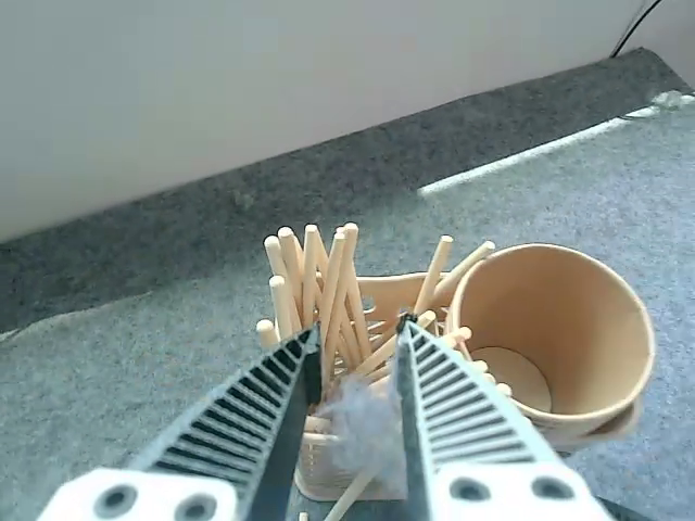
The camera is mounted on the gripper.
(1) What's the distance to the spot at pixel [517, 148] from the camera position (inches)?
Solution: I'd say 19.8 inches.
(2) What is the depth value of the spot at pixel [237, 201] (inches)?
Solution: 18.1 inches from the camera.
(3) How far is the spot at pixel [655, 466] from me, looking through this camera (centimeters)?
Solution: Roughly 33.0 centimeters from the viewpoint.
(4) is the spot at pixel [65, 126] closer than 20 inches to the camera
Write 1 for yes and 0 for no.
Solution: 1
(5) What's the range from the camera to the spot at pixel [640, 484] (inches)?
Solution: Estimated at 12.8 inches.
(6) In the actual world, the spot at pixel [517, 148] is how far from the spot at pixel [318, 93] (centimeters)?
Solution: Somewhere around 21.0 centimeters.
